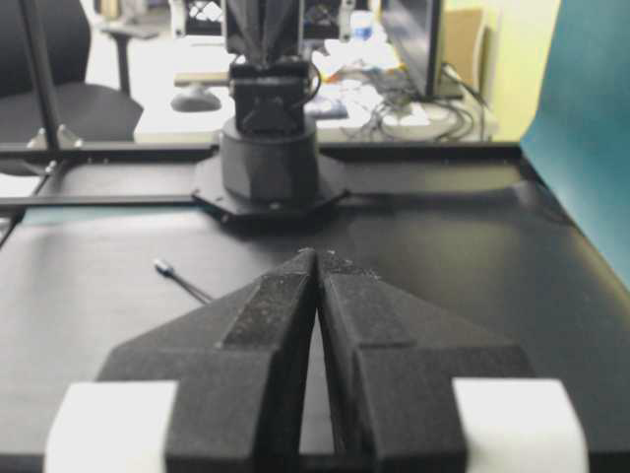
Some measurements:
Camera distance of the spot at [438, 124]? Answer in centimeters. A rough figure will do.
Estimated at 104 centimeters.
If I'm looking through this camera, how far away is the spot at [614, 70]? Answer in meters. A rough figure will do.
About 0.60 meters from the camera.
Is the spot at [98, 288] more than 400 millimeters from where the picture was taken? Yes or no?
Yes
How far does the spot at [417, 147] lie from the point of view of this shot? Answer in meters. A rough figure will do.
Roughly 0.80 meters from the viewpoint.
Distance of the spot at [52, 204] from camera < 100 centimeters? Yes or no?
Yes
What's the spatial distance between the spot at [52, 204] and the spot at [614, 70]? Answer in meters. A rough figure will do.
My estimate is 0.57 meters.
